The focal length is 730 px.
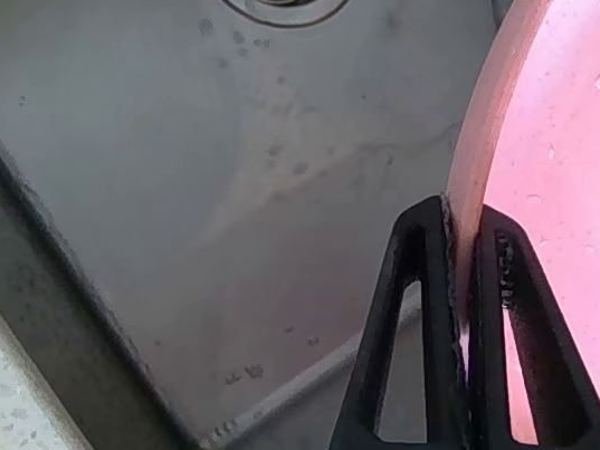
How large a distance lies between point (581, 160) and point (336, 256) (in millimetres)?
363

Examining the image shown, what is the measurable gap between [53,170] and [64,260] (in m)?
0.060

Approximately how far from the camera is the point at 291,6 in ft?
1.778

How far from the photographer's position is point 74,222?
48.7 centimetres

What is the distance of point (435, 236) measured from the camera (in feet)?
0.374

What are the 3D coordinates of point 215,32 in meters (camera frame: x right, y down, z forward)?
(-0.057, -0.134, 0.528)

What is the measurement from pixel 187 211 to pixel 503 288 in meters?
0.404

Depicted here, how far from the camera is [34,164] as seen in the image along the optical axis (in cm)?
49.0

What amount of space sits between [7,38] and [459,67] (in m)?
0.316

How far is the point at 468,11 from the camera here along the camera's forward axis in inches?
22.48

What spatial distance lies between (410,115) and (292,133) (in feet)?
0.299

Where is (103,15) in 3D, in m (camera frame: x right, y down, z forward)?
(-0.130, -0.141, 0.516)

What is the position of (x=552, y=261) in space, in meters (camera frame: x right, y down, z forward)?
(0.055, 0.008, 0.155)

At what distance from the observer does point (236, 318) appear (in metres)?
0.491

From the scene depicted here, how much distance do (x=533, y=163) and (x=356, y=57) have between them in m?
0.415

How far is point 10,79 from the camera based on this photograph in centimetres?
49.8

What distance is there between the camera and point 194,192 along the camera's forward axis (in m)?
0.504

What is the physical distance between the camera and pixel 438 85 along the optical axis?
555mm
